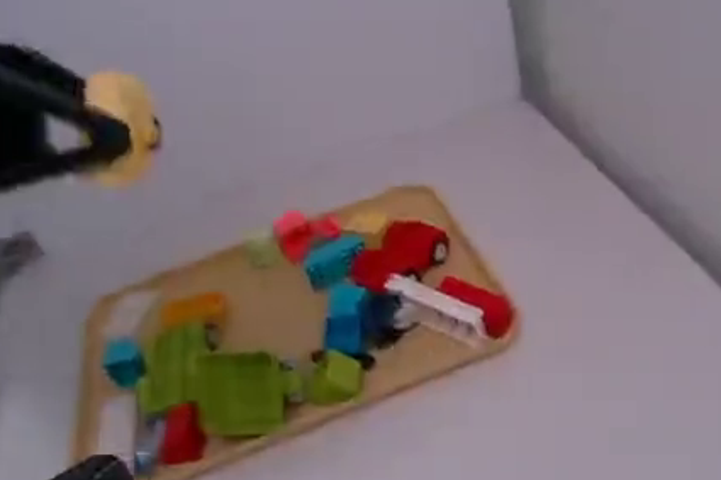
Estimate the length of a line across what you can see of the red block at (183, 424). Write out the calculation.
Physical size ≈ 4.4 cm
Edge pixels: (183, 404), (183, 462)
Size in the image = 462 - 404 = 58 px
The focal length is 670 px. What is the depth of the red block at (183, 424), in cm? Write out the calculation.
Distance = focal length · physical size / size in the image = 670 · 4.4 / 58 = 50.8 cm
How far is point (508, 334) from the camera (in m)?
0.56
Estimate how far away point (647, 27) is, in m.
0.59
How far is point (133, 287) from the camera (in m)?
0.70
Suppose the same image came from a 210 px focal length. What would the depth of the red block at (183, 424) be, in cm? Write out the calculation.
Distance = focal length · physical size / size in the image = 210 · 4.4 / 58 = 15.9 cm
